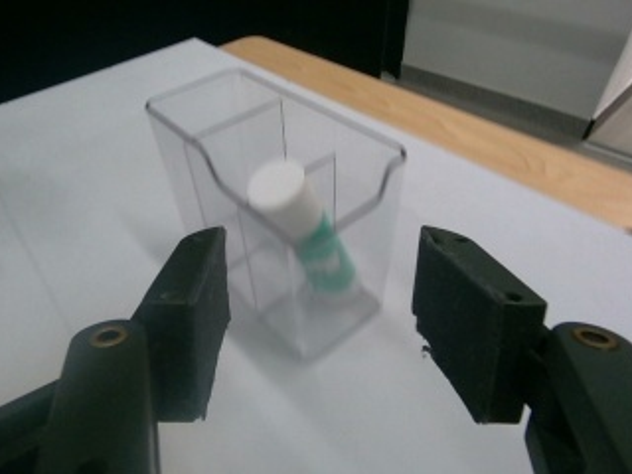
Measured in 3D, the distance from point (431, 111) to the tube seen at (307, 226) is 31.6 cm.
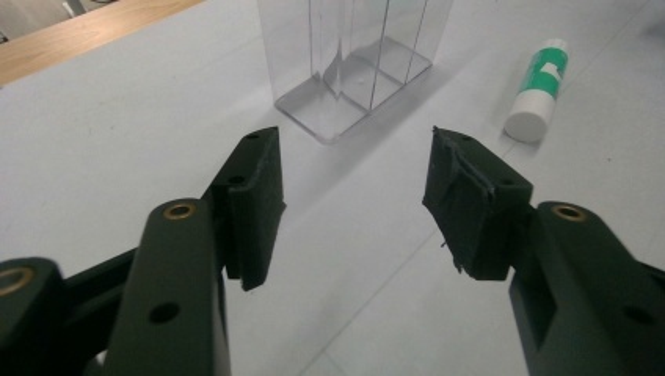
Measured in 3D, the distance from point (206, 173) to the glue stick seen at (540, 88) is 22.5 cm.
